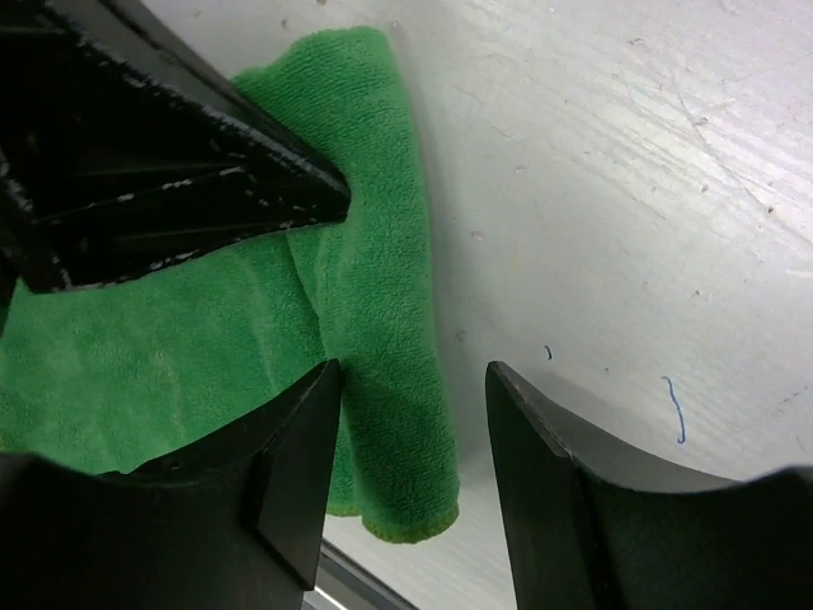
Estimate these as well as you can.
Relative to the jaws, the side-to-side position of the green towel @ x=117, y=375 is one hundred twenty-six millimetres left.
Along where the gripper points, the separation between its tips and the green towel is thirty-two millimetres.
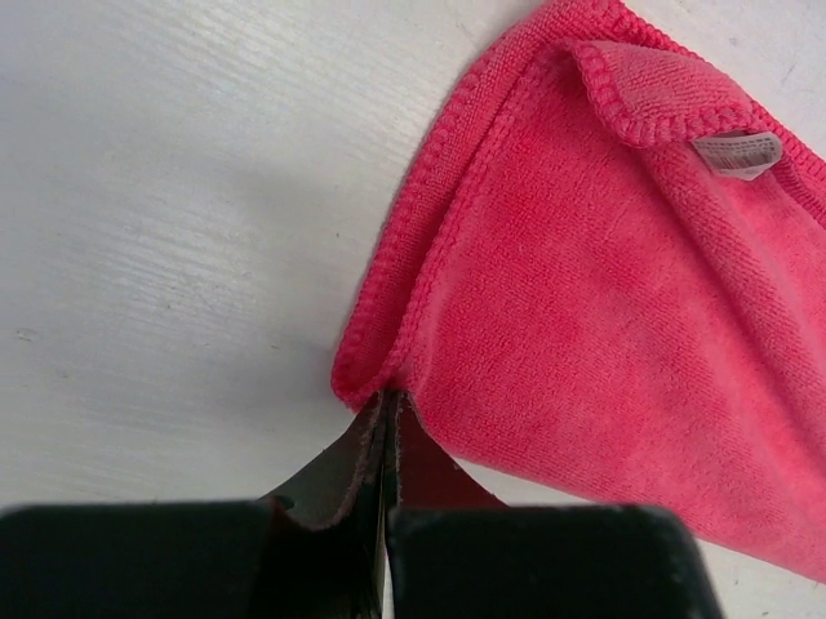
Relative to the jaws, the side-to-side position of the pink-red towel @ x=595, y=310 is sixty-four millimetres right.
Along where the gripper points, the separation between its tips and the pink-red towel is twenty-eight millimetres.
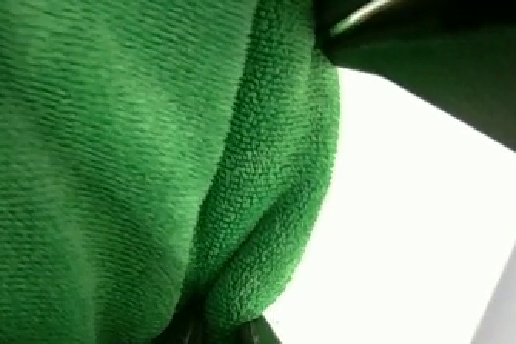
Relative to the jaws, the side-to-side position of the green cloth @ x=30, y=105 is twenty-six millimetres left.
